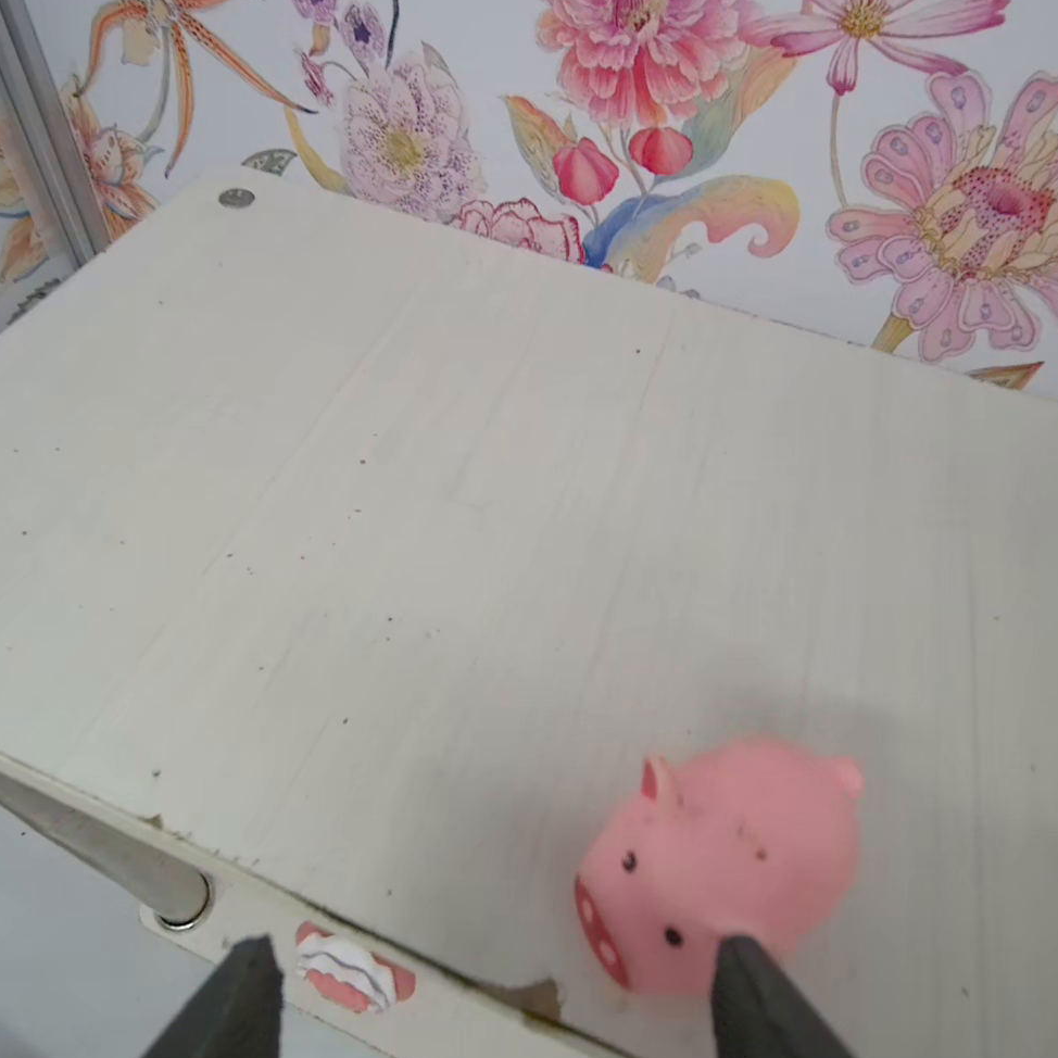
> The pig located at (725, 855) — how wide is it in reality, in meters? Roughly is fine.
Best guess: 0.04m.
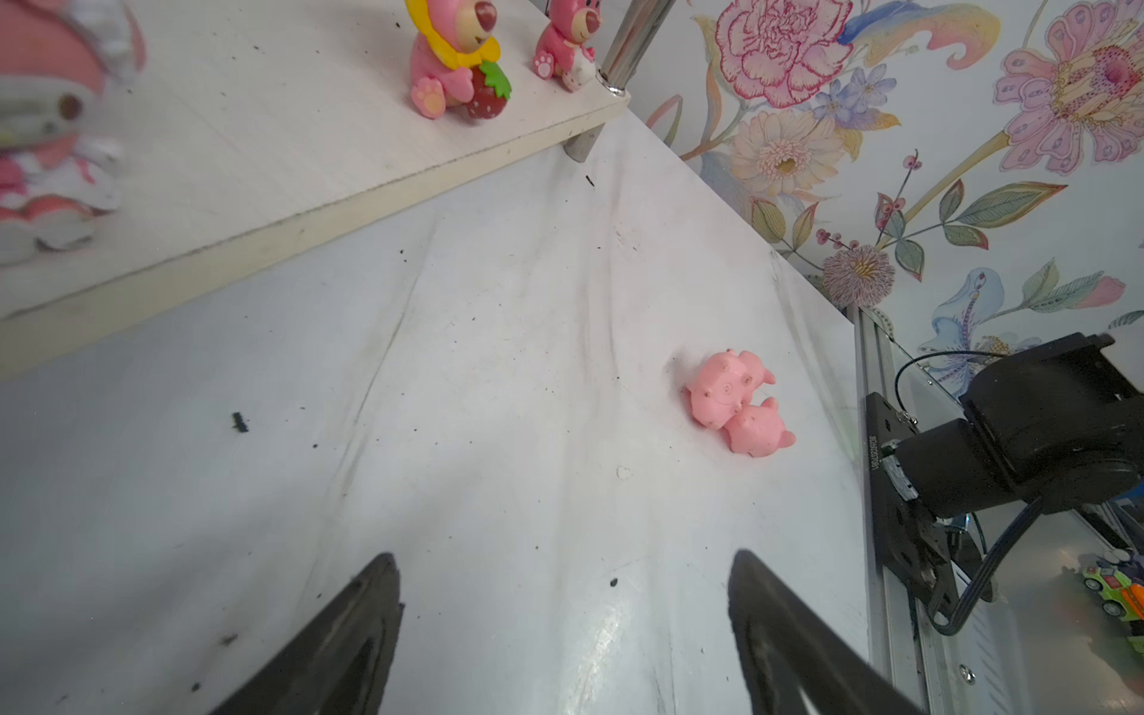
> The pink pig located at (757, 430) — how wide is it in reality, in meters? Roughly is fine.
Best guess: 0.04m.
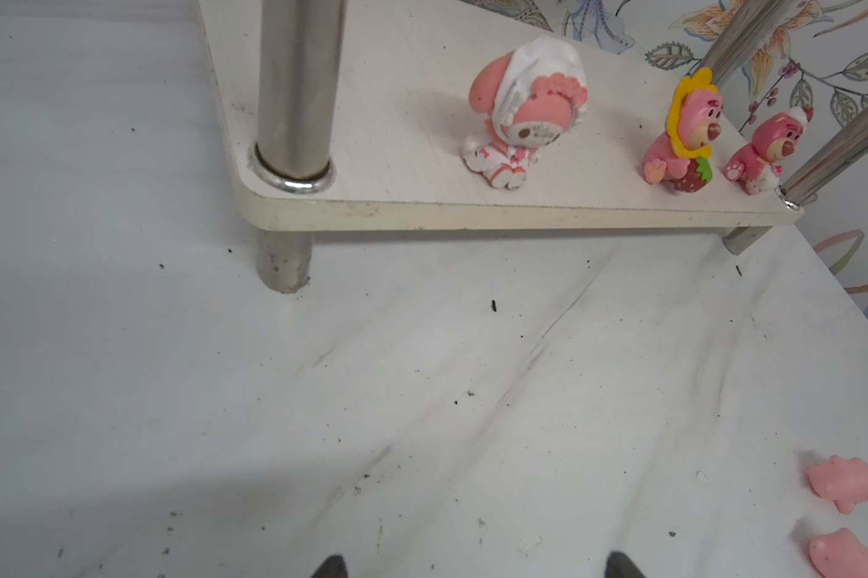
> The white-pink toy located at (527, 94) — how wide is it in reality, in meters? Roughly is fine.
Best guess: 0.04m.
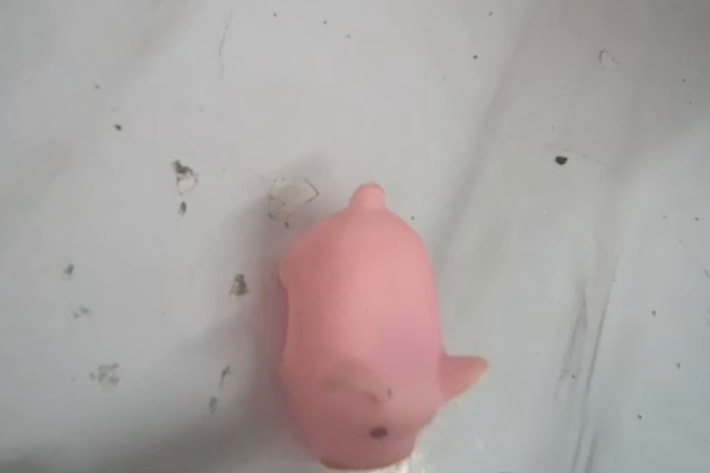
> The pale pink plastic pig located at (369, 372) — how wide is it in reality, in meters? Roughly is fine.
Best guess: 0.03m.
